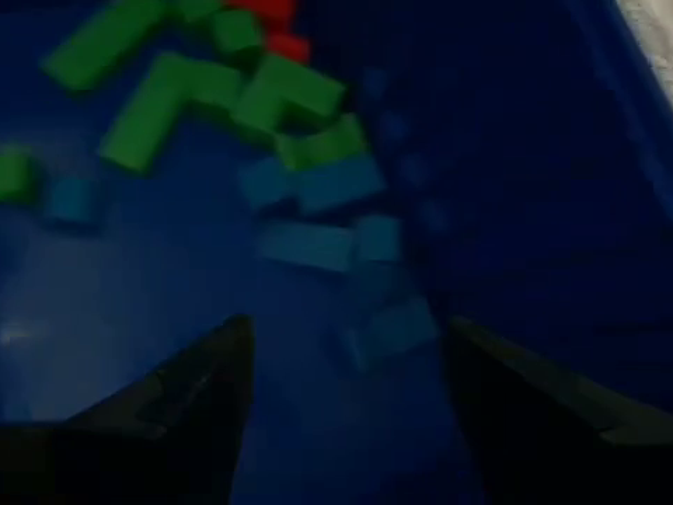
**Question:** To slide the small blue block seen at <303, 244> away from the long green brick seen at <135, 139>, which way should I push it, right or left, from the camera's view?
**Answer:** right

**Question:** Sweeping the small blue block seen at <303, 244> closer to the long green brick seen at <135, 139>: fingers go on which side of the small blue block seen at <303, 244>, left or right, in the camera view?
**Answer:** right

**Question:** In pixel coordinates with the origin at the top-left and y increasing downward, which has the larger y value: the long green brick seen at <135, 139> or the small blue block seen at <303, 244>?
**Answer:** the small blue block

